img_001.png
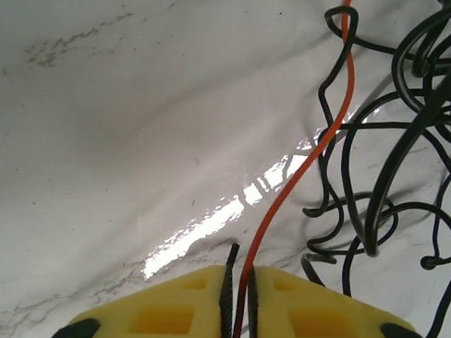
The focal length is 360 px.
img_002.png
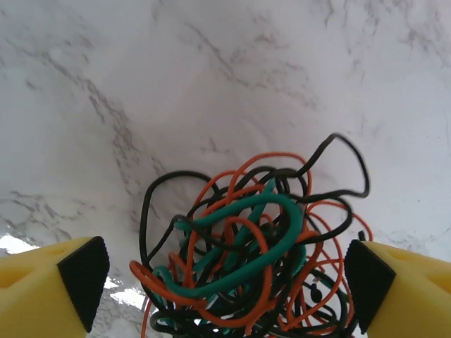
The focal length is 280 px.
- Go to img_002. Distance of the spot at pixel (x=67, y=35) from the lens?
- 11.4 cm.
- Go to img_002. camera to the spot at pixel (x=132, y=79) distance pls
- 12.3 cm.
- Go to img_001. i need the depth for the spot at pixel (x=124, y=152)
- 11.3 cm.
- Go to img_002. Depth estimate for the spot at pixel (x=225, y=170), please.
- 14.0 cm.
